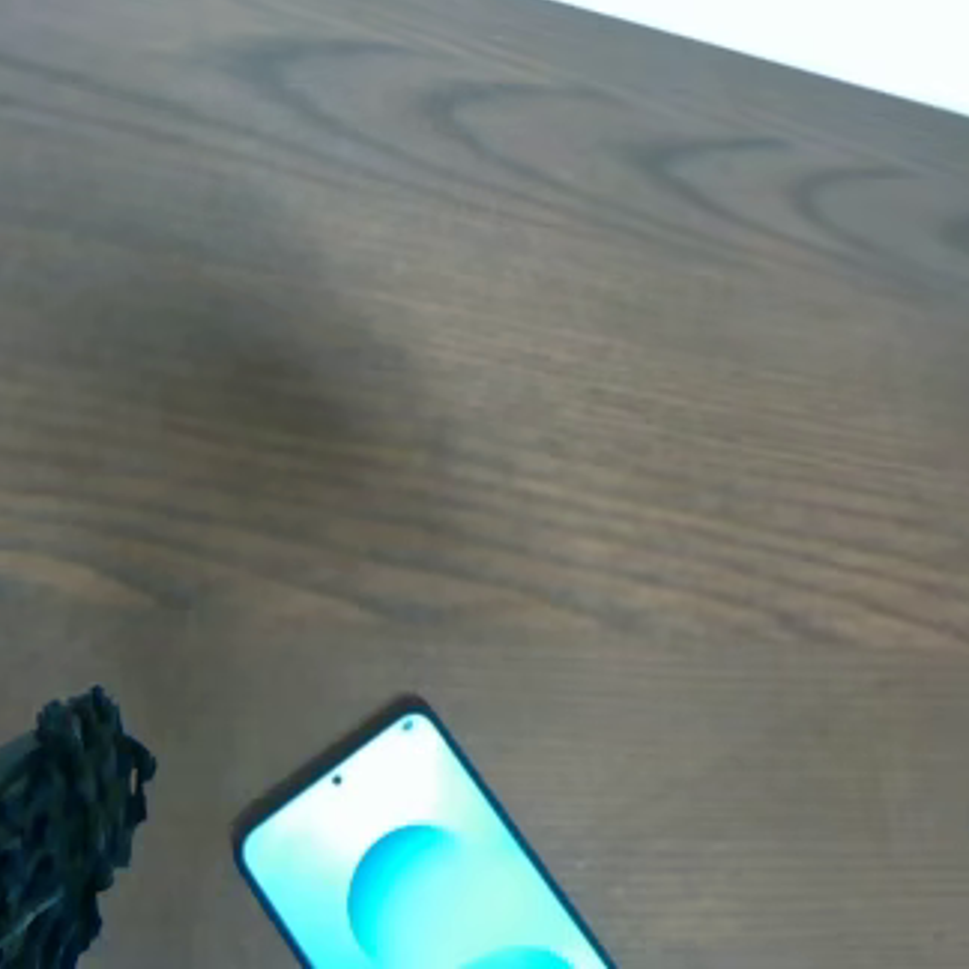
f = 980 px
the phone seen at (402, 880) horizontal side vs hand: left
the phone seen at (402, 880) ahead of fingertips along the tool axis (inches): 5.5
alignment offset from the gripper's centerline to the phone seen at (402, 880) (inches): 1.9 to the left and 7.4 down
